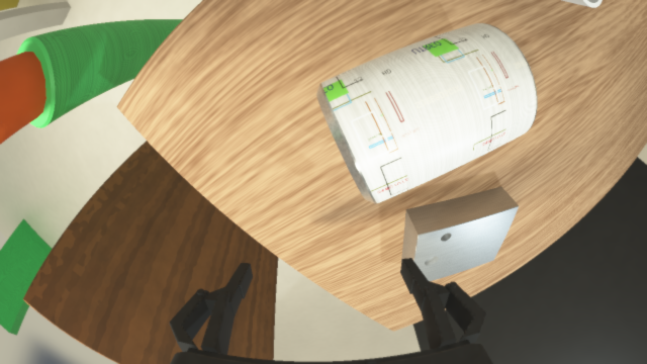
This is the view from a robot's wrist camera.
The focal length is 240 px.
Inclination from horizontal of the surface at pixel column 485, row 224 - 0 degrees
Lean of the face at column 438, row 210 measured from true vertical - 0 degrees
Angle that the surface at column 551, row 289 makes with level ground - 90 degrees
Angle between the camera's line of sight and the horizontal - 55 degrees
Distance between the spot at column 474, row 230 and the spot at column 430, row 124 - 159 millimetres
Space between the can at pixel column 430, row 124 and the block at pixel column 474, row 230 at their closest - 70 millimetres
